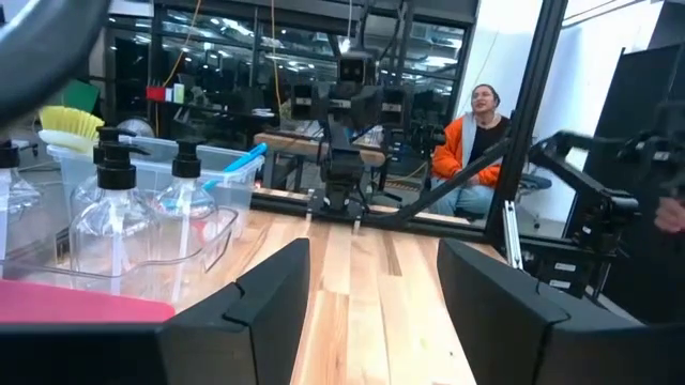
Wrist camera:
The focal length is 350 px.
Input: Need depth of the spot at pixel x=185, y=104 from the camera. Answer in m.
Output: From the lens, the spot at pixel x=185, y=104 is about 4.161 m away.
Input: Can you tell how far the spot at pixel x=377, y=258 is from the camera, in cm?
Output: The camera sees the spot at pixel x=377, y=258 at a depth of 62.2 cm.
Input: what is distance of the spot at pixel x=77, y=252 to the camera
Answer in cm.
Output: The spot at pixel x=77, y=252 sits 32.0 cm from the camera.
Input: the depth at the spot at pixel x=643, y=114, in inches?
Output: The distance between the lens and the spot at pixel x=643, y=114 is 89.9 in.
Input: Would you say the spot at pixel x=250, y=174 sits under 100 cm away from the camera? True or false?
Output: true
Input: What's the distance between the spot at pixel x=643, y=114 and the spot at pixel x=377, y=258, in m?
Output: As the crow flies, the spot at pixel x=643, y=114 to the spot at pixel x=377, y=258 is 2.633 m.
